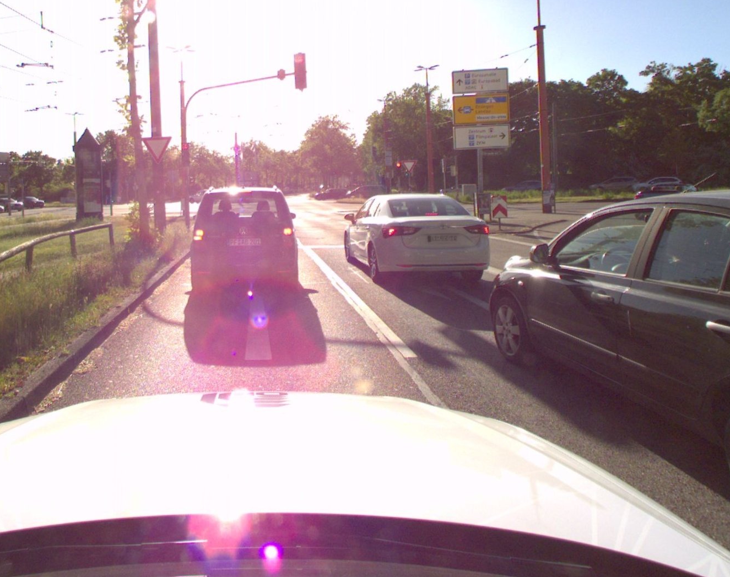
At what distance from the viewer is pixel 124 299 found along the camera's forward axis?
662cm

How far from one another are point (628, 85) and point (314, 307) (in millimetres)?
78532

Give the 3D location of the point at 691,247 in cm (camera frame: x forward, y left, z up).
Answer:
(372, -185, 28)

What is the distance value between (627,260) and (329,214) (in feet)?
106

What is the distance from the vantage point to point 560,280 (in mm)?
4503

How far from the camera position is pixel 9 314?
4.93m

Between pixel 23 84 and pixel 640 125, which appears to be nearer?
pixel 23 84

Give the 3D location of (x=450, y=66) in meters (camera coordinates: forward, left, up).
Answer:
(22.38, -3.43, 9.01)

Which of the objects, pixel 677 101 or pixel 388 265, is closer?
pixel 388 265

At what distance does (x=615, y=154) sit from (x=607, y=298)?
240 feet

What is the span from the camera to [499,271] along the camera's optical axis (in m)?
5.49

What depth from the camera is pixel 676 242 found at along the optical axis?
380cm

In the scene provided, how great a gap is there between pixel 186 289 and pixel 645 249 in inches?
247

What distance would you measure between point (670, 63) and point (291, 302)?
249ft

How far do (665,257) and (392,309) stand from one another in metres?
3.71

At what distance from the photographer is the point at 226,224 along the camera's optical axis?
7.84 m

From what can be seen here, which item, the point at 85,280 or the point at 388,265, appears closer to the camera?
the point at 85,280

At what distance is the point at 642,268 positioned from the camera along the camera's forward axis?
3.84 metres

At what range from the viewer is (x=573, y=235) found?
15.3 ft

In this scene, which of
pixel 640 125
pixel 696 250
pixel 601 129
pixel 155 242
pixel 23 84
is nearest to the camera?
pixel 696 250

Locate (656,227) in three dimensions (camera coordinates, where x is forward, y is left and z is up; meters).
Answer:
(3.82, -1.73, 0.40)

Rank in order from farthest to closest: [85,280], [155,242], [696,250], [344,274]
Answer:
[155,242], [344,274], [85,280], [696,250]

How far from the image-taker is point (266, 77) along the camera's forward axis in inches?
643
